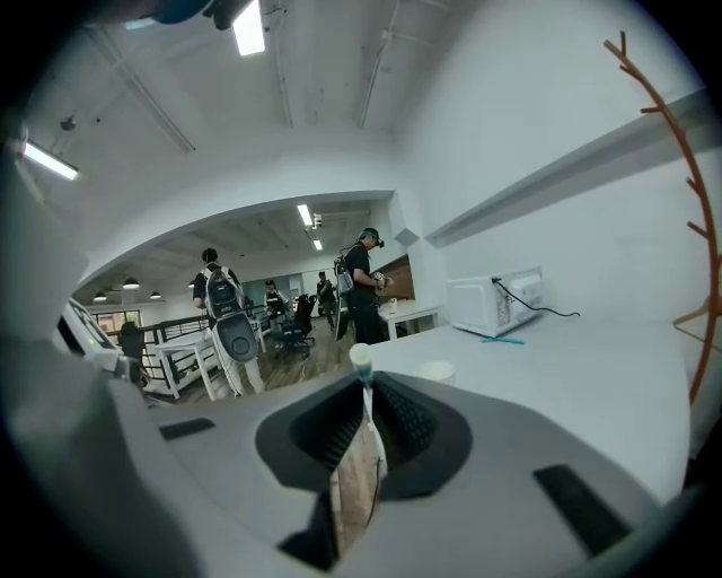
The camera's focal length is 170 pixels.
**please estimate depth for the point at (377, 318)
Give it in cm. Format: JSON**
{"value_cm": 169.8}

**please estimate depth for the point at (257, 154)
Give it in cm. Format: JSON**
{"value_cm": 156.6}

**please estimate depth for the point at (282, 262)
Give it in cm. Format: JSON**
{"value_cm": 463.5}

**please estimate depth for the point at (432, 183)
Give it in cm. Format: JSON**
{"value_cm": 141.5}

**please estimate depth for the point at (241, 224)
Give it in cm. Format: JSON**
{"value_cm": 381.7}

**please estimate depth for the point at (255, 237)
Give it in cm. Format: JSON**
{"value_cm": 449.3}

